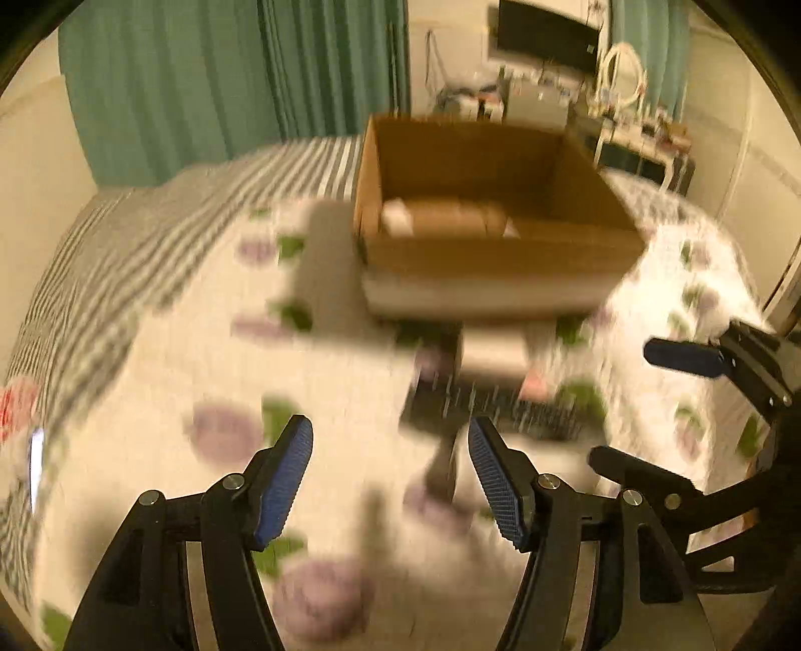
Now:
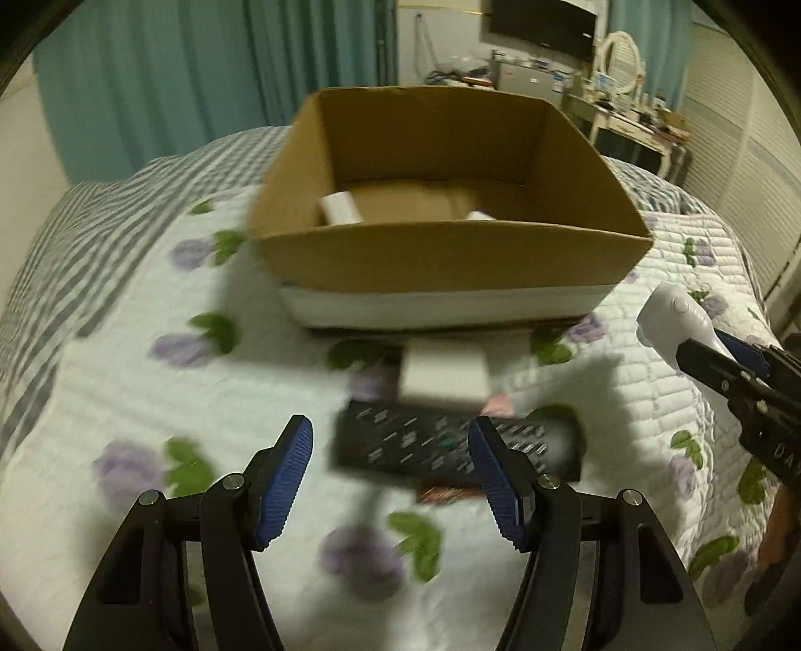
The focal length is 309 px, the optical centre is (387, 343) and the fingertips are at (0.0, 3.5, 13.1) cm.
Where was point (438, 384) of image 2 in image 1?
[488, 360]
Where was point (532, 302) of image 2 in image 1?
[555, 296]
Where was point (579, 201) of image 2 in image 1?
[587, 215]
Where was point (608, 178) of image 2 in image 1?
[610, 198]
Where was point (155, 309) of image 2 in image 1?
[228, 295]
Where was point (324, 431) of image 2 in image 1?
[397, 398]
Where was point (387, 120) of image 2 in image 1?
[430, 146]
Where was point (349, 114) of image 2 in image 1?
[398, 140]
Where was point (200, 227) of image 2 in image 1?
[261, 229]
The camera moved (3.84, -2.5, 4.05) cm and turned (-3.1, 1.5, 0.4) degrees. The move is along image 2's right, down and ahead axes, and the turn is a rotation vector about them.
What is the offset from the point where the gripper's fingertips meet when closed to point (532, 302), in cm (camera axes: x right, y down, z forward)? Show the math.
Match in image 1: (555, 296)
Lens distortion: too large to triangulate
Depth ≈ 17.8 cm
Right of the camera ≈ 9.1 cm
Down from the camera ≈ -2.5 cm
From the fingertips = (right, down, depth) - fingertips = (9.1, -2.5, 17.8) - (0.0, 3.5, 13.1) = (9.1, -6.0, 4.7) cm
Between the fingers? no
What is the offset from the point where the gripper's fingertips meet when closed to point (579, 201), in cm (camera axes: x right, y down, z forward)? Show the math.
Match in image 1: (587, 215)
Lens distortion: too large to triangulate
Depth ≈ 18.8 cm
Right of the camera ≈ 15.0 cm
Down from the camera ≈ -11.1 cm
From the fingertips = (right, down, depth) - fingertips = (15.0, -11.1, 18.8) - (0.0, 3.5, 13.1) = (15.0, -14.6, 5.7) cm
Between the fingers? no
